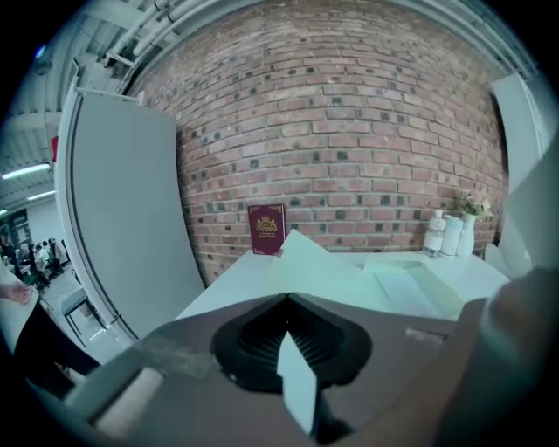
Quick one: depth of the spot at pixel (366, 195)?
The depth is 46.8 cm.
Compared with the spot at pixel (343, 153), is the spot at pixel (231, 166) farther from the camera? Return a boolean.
true
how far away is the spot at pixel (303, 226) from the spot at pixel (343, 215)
17.5 cm
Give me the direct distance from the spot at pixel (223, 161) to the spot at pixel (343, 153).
52.6 cm
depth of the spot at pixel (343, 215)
Around 51.1 cm.
